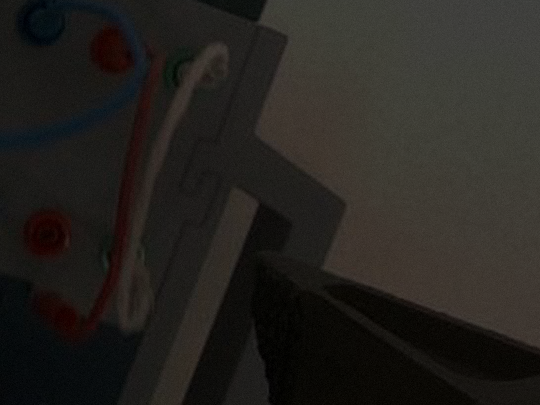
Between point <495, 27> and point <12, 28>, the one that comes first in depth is point <12, 28>.
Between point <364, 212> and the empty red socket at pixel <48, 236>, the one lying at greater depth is point <364, 212>.
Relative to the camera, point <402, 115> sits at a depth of 14.9 inches.
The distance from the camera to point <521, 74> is 15.6 inches.
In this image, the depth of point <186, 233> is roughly 10.2 inches.
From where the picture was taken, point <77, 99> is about 9.4 inches away.
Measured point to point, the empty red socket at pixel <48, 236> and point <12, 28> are 2.4 inches apart.
